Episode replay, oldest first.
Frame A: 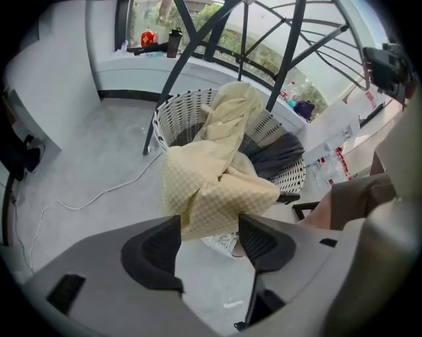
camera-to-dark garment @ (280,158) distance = 0.310 m
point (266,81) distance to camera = 0.758 m
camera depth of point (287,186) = 0.275 m
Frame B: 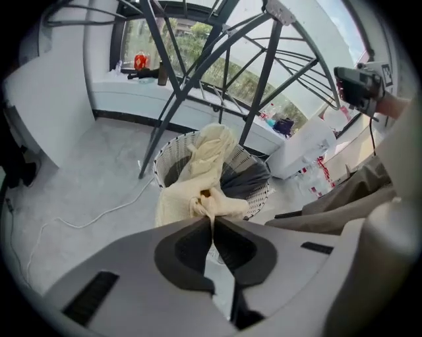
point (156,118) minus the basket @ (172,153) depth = 0.388 m
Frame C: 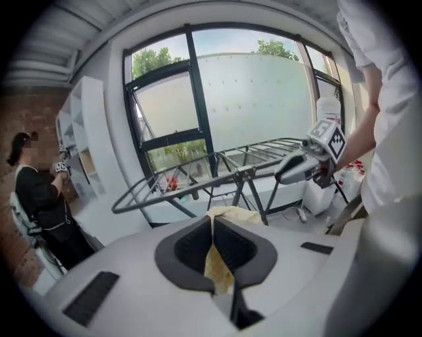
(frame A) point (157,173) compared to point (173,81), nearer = point (173,81)
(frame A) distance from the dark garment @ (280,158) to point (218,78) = 0.690 m
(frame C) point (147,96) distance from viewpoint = 1.027 m
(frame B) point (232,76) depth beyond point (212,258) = 0.362 m
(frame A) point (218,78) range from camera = 0.570 m
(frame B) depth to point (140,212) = 0.449 m
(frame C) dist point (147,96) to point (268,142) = 1.581 m
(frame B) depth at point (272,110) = 0.946 m
